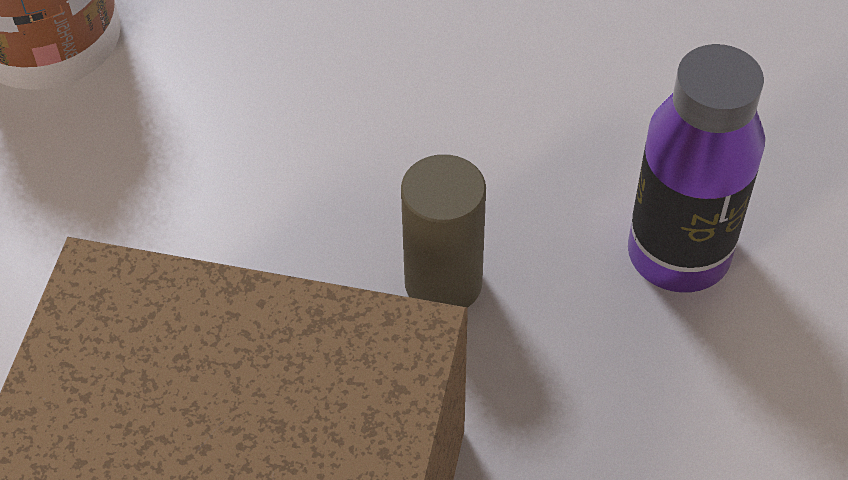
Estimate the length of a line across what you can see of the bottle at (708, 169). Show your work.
Real span ~ 4.2 cm
Edge pixels: (643, 154), (754, 181)
Span in the image = sqrt((754 - 643)**2 + (181 - 154)**2) = 114 px
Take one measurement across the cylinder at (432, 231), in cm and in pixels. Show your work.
Real span ~ 3.1 cm
Edge pixels: (402, 231), (484, 231)
Span in the image = 484 - 402 = 82 px
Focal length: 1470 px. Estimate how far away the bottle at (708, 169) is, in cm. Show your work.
Depth = focal length * real span / span in the image = 1470 * 4.2 / 114 = 54.2 cm
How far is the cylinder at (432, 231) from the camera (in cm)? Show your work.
Depth = focal length * real span / span in the image = 1470 * 3.1 / 82 = 55.6 cm
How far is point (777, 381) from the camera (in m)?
0.565
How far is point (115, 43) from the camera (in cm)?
66.6
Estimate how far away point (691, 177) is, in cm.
52.8
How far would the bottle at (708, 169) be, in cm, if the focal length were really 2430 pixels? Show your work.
Depth = focal length * real span / span in the image = 2430 * 4.2 / 114 = 89.5 cm
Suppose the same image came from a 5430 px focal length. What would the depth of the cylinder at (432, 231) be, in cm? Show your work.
Depth = focal length * real span / span in the image = 5430 * 3.1 / 82 = 205.3 cm
